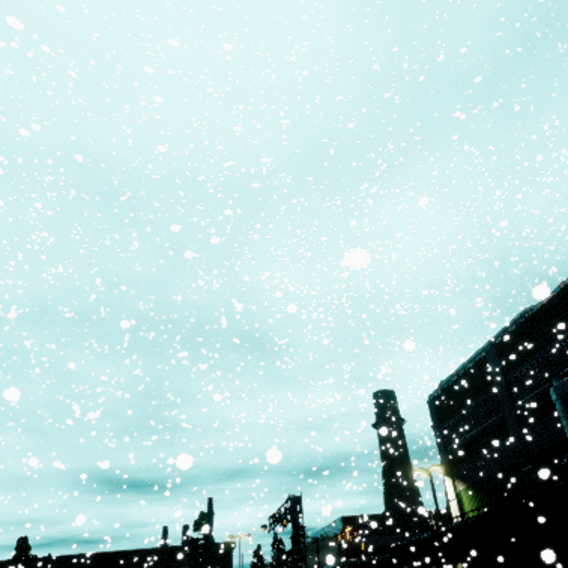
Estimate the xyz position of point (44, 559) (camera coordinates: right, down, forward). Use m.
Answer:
(-25.62, 30.46, 51.83)

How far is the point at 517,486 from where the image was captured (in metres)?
24.3

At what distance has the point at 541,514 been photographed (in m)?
16.0

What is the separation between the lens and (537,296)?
306cm

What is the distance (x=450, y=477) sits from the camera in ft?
100

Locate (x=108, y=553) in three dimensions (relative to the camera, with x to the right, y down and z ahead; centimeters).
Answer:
(-1940, 3093, 5311)

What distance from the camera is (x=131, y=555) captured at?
5336 centimetres

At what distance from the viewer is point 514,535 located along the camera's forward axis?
62.1 ft

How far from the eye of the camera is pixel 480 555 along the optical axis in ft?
63.4

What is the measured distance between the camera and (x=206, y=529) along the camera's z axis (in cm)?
634

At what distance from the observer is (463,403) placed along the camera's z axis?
3041 cm
